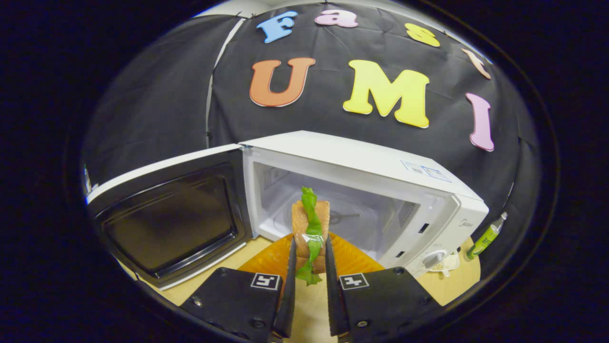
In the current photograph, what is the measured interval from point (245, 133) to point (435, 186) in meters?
0.721

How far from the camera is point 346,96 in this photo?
47.1cm

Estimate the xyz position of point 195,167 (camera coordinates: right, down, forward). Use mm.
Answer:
(-165, -12, 182)

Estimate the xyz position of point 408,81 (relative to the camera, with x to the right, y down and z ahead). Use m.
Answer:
(0.375, -0.388, 0.359)

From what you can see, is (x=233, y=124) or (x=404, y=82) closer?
(x=404, y=82)

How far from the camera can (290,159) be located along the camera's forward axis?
231mm

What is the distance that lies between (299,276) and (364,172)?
158mm

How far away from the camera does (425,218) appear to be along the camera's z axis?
6.65 inches

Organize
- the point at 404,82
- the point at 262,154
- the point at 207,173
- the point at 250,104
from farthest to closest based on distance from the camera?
the point at 250,104
the point at 404,82
the point at 262,154
the point at 207,173

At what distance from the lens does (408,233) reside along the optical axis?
0.190 metres

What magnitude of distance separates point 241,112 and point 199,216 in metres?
0.593

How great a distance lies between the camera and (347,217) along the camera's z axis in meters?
0.401

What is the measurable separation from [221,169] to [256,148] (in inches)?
2.93

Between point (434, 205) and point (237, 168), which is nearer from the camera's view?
point (434, 205)

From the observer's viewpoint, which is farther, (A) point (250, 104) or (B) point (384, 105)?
(A) point (250, 104)

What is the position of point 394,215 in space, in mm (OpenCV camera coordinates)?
(187, 100, 277)

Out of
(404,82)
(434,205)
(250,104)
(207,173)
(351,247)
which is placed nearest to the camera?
(351,247)

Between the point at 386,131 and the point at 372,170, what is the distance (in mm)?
377

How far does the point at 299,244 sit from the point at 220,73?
948 millimetres

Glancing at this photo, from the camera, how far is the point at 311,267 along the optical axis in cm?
10.7

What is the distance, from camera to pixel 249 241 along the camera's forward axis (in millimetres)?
327

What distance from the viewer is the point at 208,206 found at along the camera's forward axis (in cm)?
22.0

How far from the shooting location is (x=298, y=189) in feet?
1.629
